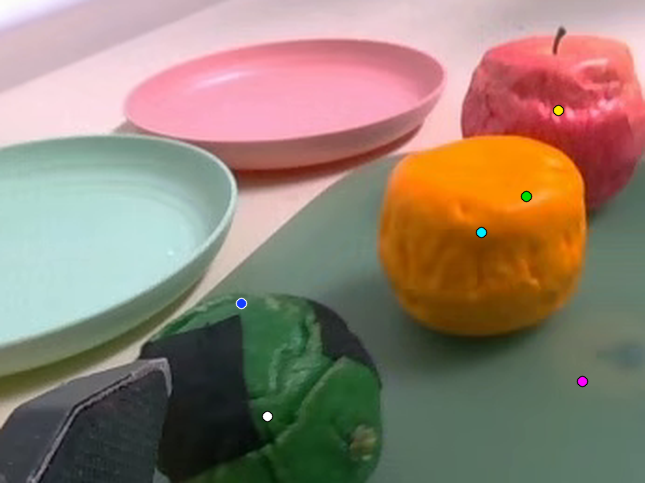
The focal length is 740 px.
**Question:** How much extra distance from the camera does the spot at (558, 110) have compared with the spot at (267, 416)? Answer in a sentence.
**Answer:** My estimate is 0.127 m.

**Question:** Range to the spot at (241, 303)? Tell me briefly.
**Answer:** 0.177 m, roughly.

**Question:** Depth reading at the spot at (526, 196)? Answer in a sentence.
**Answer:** The spot at (526, 196) sits about 0.218 m away.

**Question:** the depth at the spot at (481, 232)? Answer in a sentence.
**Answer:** I'd estimate 0.214 m.

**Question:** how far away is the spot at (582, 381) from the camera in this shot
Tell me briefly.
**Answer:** Around 0.224 m.

